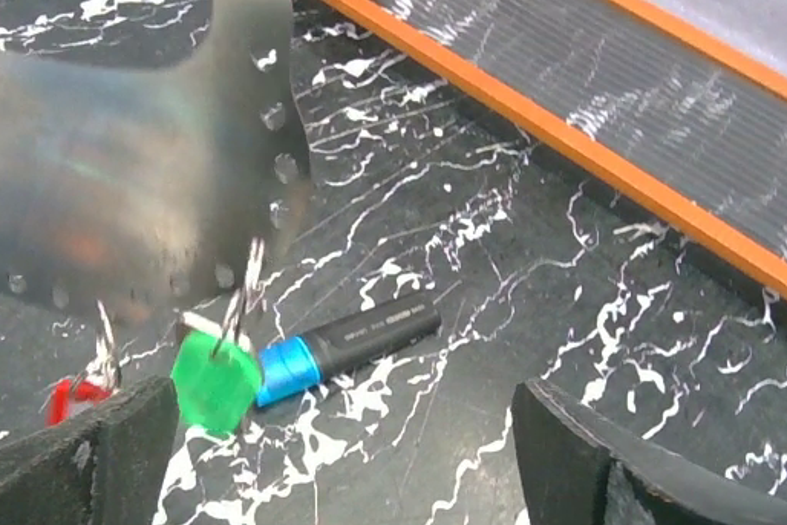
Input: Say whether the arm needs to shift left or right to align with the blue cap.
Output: Should be left.
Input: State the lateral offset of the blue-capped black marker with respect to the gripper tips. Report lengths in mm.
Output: Roughly 5 mm to the right for the blue-capped black marker.
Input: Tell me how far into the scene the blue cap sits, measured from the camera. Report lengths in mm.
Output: Somewhere near 317 mm.
